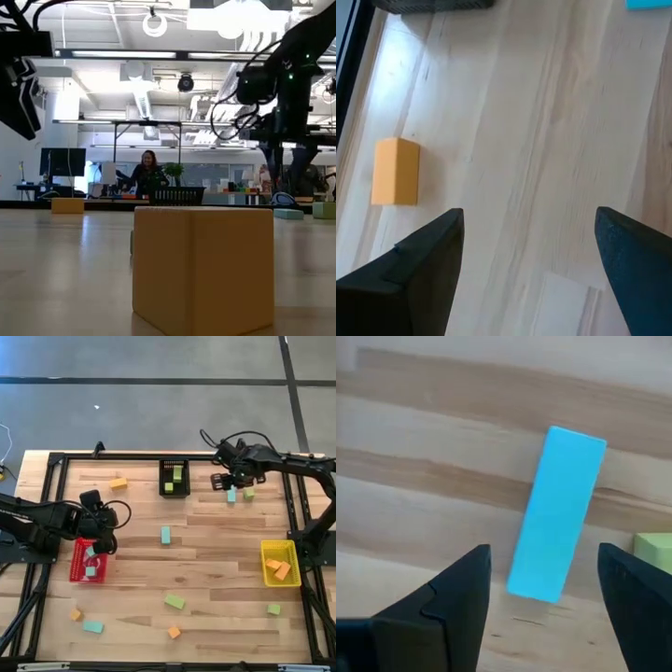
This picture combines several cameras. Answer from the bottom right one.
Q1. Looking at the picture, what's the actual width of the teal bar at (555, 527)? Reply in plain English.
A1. 1.2in wide.

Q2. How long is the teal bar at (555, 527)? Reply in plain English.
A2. Looks like 3.6in.

